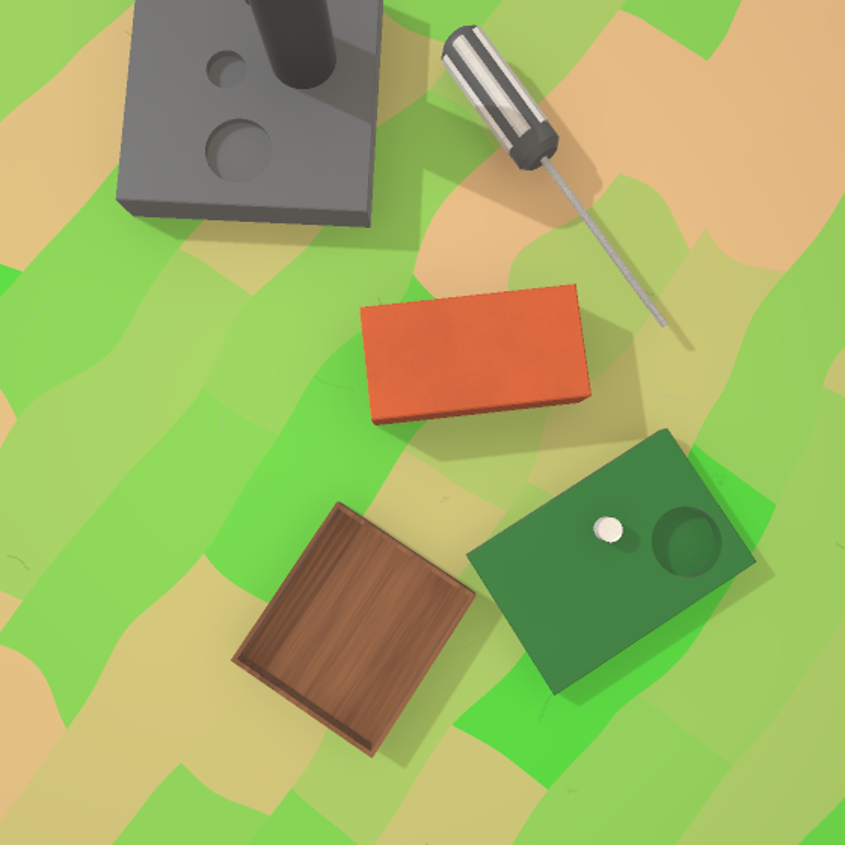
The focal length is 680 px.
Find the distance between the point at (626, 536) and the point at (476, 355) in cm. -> 9.2 cm
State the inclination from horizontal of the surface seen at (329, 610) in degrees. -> 0°
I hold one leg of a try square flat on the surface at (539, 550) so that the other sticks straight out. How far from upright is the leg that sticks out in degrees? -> 0°
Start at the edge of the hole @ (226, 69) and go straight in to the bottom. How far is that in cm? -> 0.4 cm
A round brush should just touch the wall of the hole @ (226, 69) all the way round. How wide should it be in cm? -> 1.6 cm
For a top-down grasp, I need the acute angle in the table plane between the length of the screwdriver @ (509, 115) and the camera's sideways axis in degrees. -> 56°
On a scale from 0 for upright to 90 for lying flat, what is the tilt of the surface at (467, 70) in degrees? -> 38°
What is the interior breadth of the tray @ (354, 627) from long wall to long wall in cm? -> 6.1 cm
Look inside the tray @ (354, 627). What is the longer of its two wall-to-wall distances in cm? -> 6.8 cm
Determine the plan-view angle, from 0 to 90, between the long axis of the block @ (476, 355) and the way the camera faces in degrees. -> 81°
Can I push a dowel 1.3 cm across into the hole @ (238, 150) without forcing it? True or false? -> true
